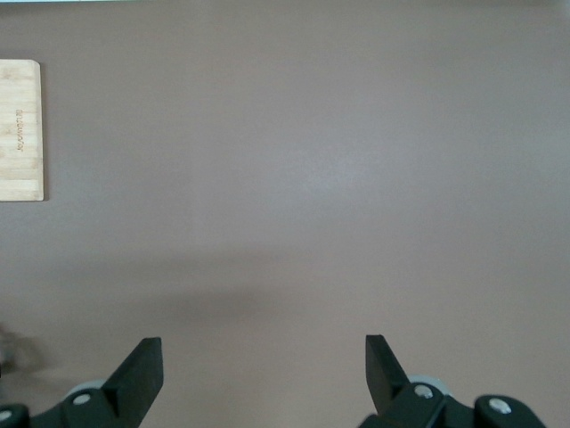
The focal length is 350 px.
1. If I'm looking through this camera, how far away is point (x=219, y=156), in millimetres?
609 millimetres
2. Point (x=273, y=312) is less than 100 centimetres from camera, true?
yes
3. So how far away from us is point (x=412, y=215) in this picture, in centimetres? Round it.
62 centimetres
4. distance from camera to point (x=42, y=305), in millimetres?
608 millimetres
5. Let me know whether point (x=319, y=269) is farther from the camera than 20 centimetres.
yes
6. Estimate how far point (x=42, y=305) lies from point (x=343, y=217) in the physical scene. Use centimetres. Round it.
56 centimetres
